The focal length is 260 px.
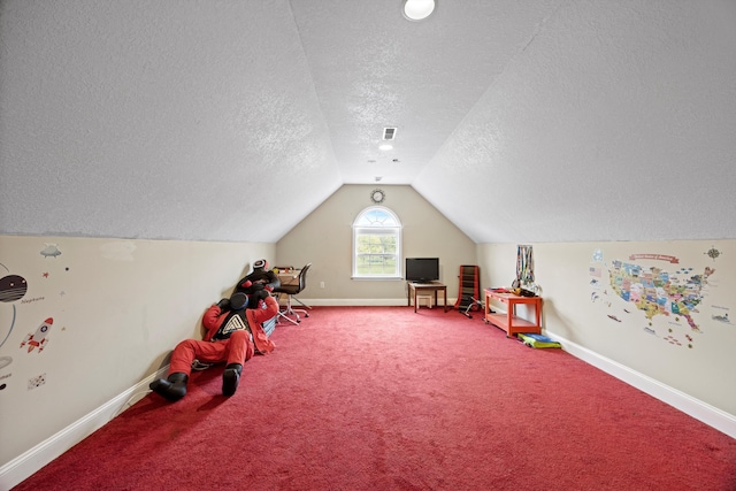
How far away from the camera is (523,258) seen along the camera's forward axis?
4.01m

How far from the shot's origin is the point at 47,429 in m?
1.45

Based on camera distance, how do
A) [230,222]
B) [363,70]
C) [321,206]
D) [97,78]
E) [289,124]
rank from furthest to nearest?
[321,206]
[230,222]
[289,124]
[363,70]
[97,78]

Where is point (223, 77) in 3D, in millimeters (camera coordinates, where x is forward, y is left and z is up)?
(1466, 801, 932)

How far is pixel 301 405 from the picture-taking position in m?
2.03

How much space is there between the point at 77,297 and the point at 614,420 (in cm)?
362

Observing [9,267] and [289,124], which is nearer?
[9,267]

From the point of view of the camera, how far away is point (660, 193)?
181 cm

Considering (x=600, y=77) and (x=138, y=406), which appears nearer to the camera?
(x=600, y=77)

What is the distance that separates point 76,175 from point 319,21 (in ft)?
4.86

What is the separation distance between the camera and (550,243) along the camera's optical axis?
3.46 m

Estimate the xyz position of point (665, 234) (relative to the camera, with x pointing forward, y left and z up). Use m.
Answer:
(2.09, -2.35, 0.09)

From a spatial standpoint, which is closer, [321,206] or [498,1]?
[498,1]

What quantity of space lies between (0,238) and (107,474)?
4.22 ft

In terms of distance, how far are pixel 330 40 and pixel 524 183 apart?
2.25 m

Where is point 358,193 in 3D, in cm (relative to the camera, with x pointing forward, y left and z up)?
(554, 21, 109)

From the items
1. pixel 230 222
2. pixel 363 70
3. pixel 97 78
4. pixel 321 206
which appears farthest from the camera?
pixel 321 206

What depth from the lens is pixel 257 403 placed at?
2.05 meters

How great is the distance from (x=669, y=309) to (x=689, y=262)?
0.40 metres

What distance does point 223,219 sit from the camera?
2842 mm

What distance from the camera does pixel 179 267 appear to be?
8.25 feet

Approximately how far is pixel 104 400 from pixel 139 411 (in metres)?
0.24

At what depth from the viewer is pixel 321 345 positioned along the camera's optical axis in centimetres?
332
